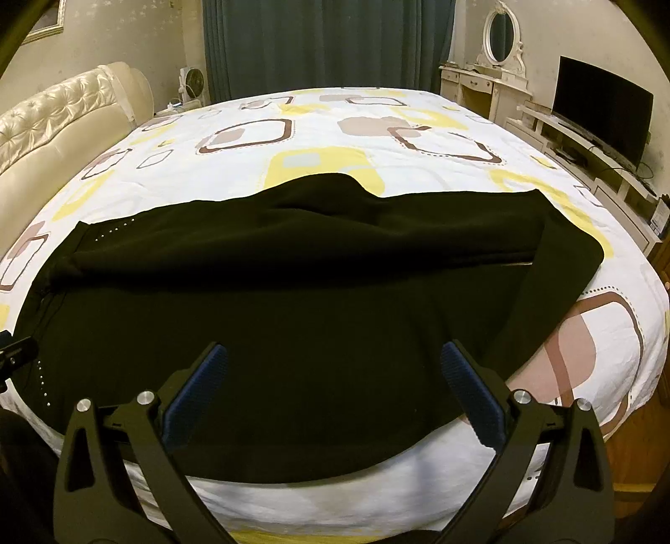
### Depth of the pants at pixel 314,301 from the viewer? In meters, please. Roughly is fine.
Around 0.21 m

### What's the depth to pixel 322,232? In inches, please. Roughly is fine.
Around 9 in

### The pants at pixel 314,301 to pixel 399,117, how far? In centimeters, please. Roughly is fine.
Around 69 cm

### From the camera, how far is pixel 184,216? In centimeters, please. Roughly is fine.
Around 29 cm

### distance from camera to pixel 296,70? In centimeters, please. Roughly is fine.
Around 211 cm

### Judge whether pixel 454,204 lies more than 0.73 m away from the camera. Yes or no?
No

